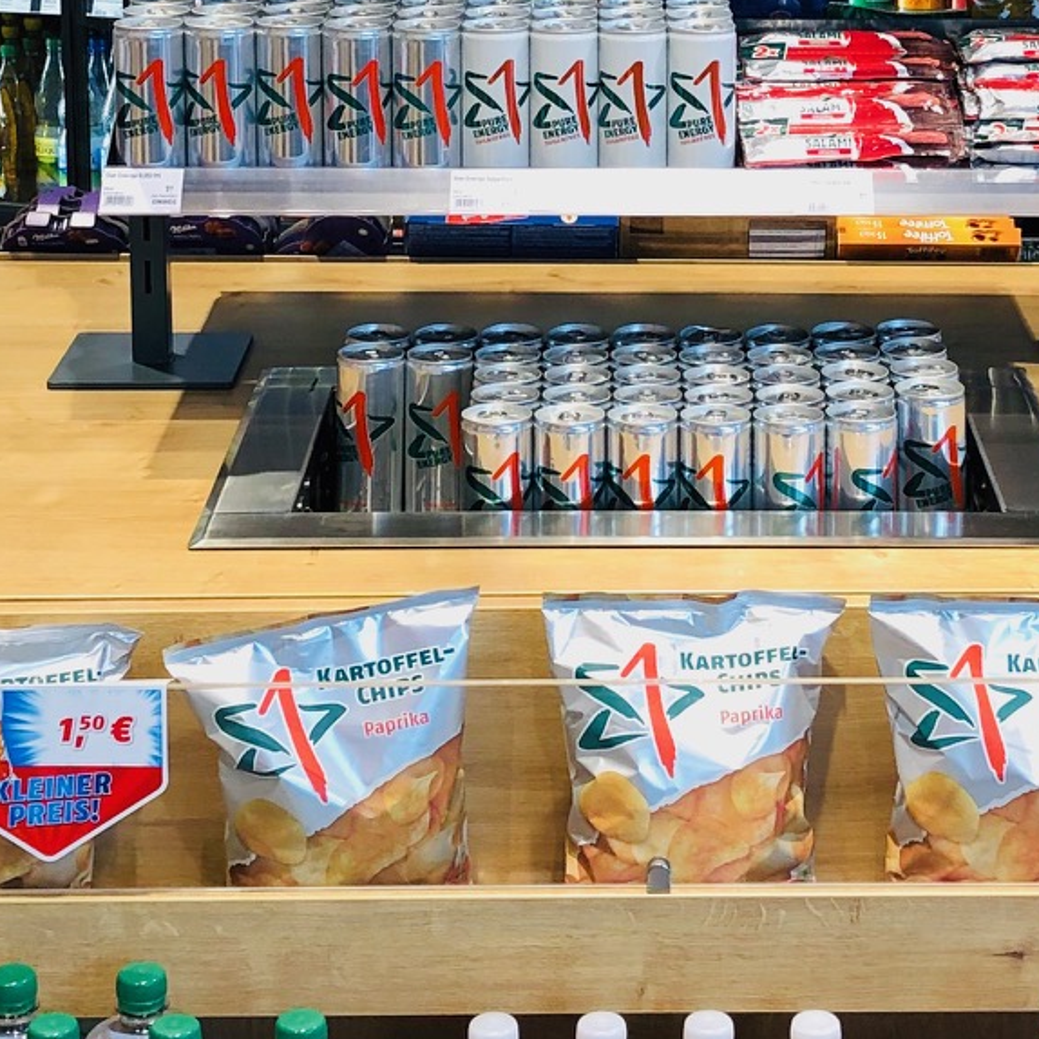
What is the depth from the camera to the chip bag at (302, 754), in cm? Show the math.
Edges: (165, 664), (466, 664)
Physical size across the line of sight ≈ 19.5 cm
Size in pixels = 466 − 165 = 301 px
Focal length ≈ 2950 px
Distance from the camera = focal length × physical size / size in pixels = 2950 × 19.5 / 301 = 191.1 cm
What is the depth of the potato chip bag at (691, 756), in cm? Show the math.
Edges: (543, 610), (841, 610)
Physical size across the line of sight ≈ 19.3 cm
Size in pixels = 841 − 543 = 298 px
Distance from the camera = focal length × physical size / size in pixels = 2950 × 19.3 / 298 = 191.1 cm
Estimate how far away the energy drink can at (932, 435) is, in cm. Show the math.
Edges: (937, 362), (946, 509)
Physical size across the line of sight ≈ 11.4 cm
Size in pixels = √((946 − 937)² + (509 − 362)²) = 147 px
Distance from the camera = focal length × physical size / size in pixels = 2950 × 11.4 / 147 = 228.8 cm
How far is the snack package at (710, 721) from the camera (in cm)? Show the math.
Edges: (543, 608), (842, 608)
Physical size across the line of sight ≈ 19.3 cm
Size in pixels = 842 − 543 = 299 px
Distance from the camera = focal length × physical size / size in pixels = 2950 × 19.3 / 299 = 190.4 cm
